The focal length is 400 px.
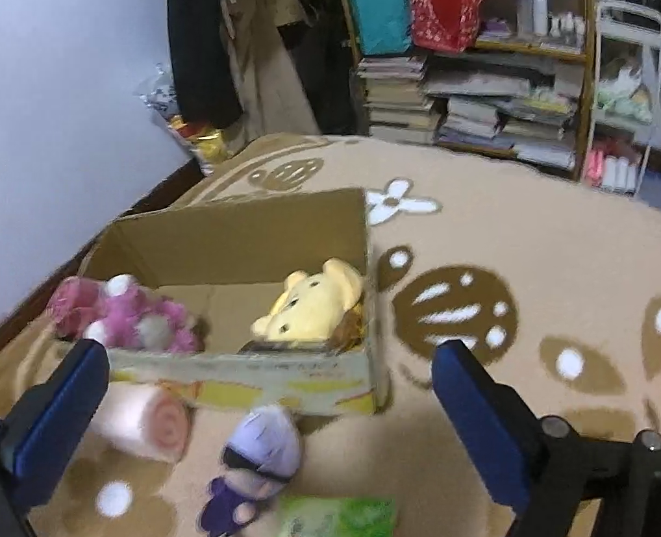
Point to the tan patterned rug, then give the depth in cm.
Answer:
[563, 279], 35.2 cm

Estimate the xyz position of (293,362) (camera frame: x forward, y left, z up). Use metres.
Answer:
(0.231, 0.021, -0.055)

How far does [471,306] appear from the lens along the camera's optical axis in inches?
13.92

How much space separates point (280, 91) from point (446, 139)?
1.711 feet

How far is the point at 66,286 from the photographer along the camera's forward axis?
253 millimetres

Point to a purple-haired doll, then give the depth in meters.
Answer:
(252,471), 0.235 meters

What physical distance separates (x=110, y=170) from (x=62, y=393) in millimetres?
1279

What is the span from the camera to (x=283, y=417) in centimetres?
26.2

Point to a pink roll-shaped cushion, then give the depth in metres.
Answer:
(148, 425), 0.252 metres

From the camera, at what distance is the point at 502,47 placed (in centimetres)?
85.0

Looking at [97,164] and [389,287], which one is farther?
[97,164]

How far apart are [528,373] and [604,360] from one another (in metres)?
0.078

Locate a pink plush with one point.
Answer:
[128,318]

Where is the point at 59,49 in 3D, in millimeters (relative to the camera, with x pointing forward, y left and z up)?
(820, 762, 621)

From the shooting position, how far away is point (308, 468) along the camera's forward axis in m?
0.281

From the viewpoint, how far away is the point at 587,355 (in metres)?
0.294

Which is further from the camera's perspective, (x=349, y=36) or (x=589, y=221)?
(x=349, y=36)

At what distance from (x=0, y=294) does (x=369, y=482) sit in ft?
3.983

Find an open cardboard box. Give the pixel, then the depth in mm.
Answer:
[245,376], 253 mm

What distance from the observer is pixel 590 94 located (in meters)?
0.808

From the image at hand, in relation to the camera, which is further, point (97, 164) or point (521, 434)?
point (97, 164)

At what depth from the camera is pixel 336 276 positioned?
34.4 cm

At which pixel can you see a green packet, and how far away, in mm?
(336, 526), 222 mm
